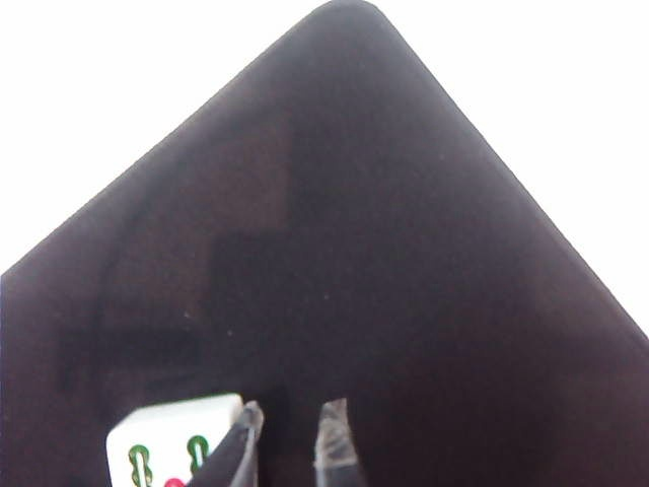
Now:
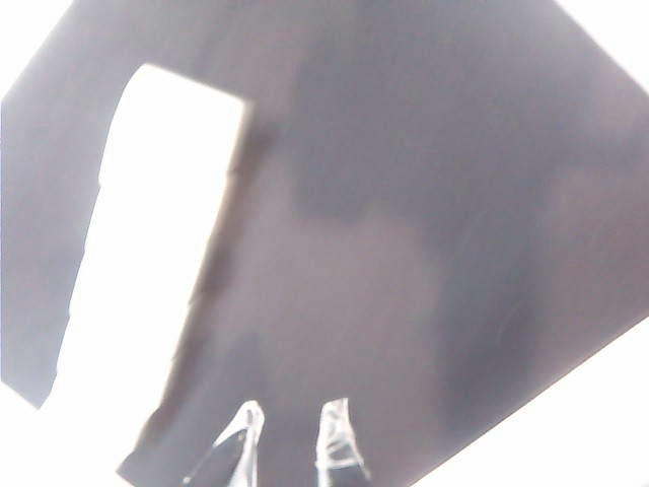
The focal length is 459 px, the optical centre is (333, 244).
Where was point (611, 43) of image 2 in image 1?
out of view
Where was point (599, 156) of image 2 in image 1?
out of view
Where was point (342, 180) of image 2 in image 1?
out of view
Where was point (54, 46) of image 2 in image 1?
out of view
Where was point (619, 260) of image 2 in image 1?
out of view
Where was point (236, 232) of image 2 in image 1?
out of view
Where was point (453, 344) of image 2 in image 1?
out of view
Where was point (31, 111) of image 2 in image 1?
out of view
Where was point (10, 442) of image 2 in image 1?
out of view
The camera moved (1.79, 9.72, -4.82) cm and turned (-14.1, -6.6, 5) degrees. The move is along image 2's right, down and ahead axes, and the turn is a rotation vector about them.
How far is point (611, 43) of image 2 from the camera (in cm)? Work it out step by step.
Same point in image 1: out of view, so can't triangulate
Depth: about 18.7 cm
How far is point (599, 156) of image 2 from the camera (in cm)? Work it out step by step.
Same point in image 1: out of view, so can't triangulate
Depth: about 19.9 cm
